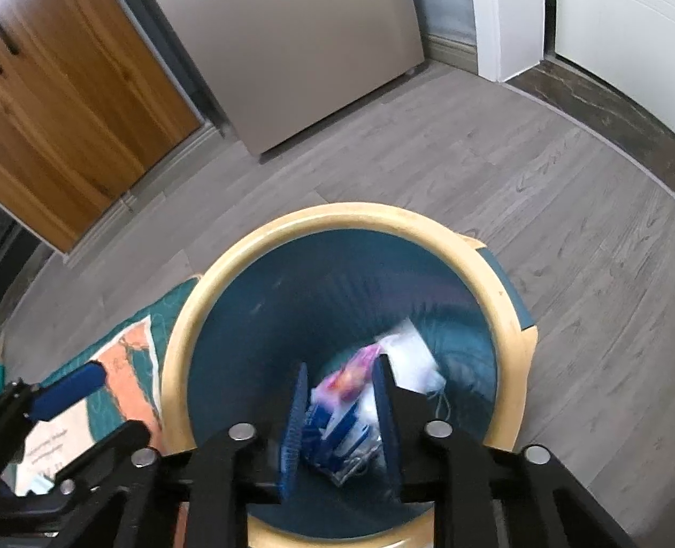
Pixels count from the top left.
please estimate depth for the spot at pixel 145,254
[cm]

74.8 cm

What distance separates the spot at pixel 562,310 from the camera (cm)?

40.8 cm

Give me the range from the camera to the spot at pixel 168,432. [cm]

20.2 cm

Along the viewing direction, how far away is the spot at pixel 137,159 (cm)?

76.0 cm

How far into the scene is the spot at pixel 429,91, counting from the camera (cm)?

74.3 cm

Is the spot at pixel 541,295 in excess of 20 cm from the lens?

yes

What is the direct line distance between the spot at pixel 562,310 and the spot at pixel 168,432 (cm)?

51.2 cm

